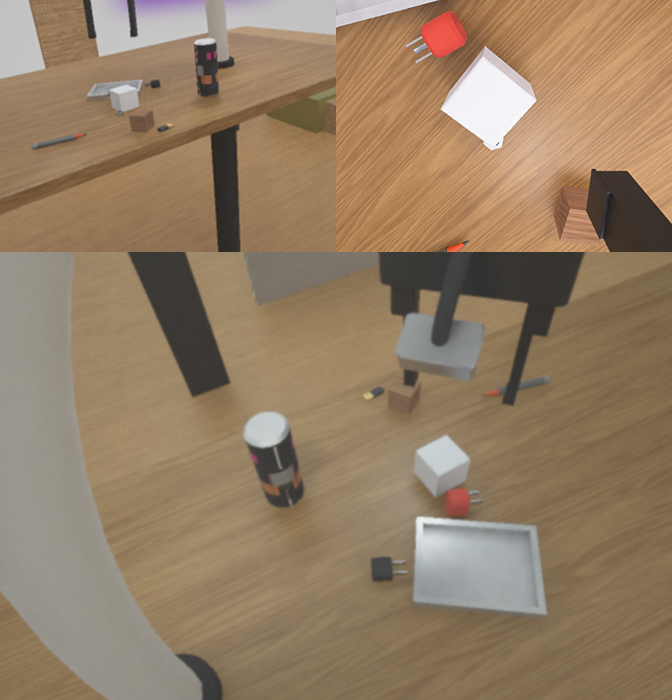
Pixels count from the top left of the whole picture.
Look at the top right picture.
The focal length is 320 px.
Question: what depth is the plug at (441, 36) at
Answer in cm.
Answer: It's 21.9 cm away.

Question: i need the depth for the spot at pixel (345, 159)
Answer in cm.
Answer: Its depth is about 29.3 cm.

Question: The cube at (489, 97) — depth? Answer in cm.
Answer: Its depth is about 22.4 cm.

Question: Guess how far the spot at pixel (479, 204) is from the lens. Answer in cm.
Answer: Close to 31.5 cm.

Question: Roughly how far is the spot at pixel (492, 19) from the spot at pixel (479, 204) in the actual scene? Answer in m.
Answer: I get 0.173 m.

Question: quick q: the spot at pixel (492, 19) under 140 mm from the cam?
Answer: No.

